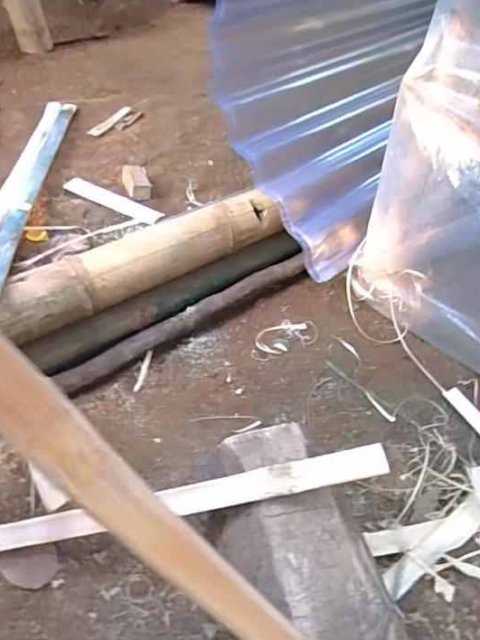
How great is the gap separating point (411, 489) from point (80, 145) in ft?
2.723

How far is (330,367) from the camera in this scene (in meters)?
0.722

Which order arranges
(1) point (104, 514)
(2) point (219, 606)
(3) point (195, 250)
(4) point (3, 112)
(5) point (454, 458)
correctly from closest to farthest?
1. (1) point (104, 514)
2. (2) point (219, 606)
3. (5) point (454, 458)
4. (3) point (195, 250)
5. (4) point (3, 112)

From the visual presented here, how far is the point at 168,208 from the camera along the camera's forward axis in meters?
0.830

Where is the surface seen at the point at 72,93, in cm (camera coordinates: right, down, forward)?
(-35.8, -48.6, 108.3)

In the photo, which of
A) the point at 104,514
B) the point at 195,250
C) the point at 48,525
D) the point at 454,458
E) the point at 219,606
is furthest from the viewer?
the point at 195,250

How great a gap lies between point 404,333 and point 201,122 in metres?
0.590

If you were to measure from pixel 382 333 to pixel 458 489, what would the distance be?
261mm

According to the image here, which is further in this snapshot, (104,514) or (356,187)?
(356,187)

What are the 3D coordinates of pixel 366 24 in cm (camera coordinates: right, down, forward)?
(21.7, -50.6, 86.4)

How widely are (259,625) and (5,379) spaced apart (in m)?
0.193

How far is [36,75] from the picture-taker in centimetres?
119.9

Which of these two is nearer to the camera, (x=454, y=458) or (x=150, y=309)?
(x=454, y=458)

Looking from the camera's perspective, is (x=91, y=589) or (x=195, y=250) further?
(x=195, y=250)

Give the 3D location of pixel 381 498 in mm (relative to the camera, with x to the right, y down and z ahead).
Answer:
(165, 209, 592)

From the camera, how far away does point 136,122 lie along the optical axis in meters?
1.011

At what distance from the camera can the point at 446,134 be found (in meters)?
0.575

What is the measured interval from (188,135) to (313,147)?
275 millimetres

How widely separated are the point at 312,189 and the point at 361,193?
76mm

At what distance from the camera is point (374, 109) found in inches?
35.08

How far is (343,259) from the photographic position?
785 mm

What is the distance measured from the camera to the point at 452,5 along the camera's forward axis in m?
0.549

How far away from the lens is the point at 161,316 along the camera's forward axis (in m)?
0.758
